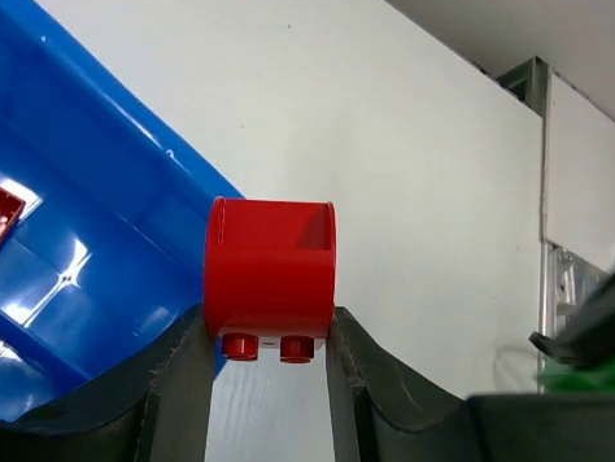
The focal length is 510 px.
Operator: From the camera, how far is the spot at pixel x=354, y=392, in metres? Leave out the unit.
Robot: 0.083
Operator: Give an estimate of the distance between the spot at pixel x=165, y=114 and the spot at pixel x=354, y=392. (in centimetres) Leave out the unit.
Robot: 25.2
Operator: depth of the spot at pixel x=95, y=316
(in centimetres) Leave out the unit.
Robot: 24.6
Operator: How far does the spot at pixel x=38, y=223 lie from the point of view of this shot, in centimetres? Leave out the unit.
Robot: 24.2
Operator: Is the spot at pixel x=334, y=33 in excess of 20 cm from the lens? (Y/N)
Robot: Y
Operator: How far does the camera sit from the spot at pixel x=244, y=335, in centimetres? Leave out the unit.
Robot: 13.3
